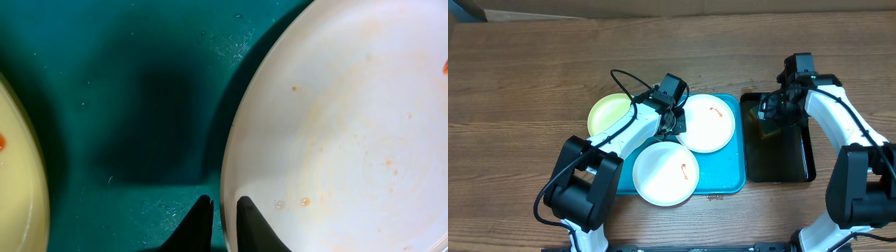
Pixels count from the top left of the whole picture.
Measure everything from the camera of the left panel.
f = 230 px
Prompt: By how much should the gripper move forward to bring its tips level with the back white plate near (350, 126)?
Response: About 3.3 cm

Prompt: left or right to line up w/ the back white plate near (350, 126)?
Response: Right

